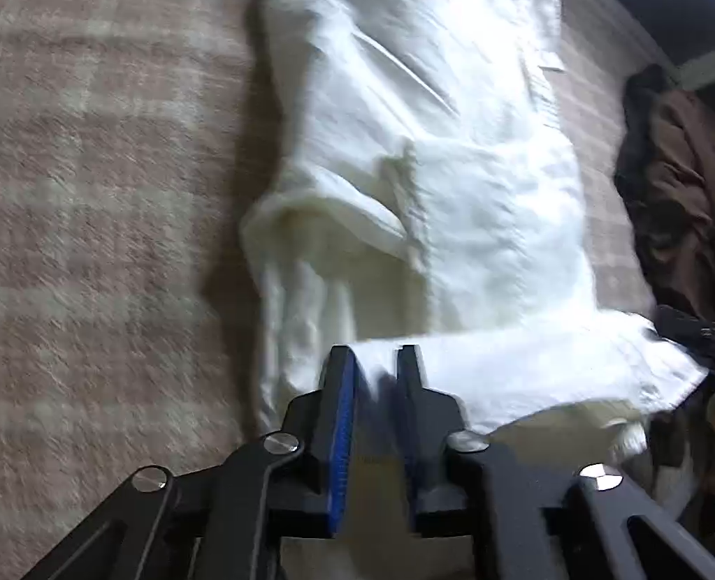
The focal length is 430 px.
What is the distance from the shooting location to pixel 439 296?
0.148 metres

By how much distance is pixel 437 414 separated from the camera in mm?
94

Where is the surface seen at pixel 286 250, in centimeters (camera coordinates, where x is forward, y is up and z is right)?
(14.2, 1.3, -2.4)

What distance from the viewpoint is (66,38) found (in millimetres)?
117

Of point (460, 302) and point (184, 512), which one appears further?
point (460, 302)

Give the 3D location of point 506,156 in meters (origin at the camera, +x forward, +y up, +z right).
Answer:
(0.178, 0.059, 0.067)

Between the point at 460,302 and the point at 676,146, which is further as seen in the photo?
the point at 676,146

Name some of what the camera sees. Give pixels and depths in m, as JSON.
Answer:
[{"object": "brown garment", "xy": [683, 179], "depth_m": 0.336}, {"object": "white garment", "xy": [425, 123], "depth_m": 0.167}, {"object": "checked pink blanket", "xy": [33, 123], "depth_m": 0.110}]

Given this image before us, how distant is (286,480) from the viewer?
0.253 ft

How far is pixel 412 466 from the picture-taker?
7.9 cm

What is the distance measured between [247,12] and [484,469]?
0.194 meters

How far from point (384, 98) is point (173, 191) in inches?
3.44

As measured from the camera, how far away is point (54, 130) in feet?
0.377

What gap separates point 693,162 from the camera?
0.343 m

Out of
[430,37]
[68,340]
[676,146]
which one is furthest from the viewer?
[676,146]

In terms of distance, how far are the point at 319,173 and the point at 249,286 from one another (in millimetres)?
46

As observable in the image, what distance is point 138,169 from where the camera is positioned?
0.130 meters
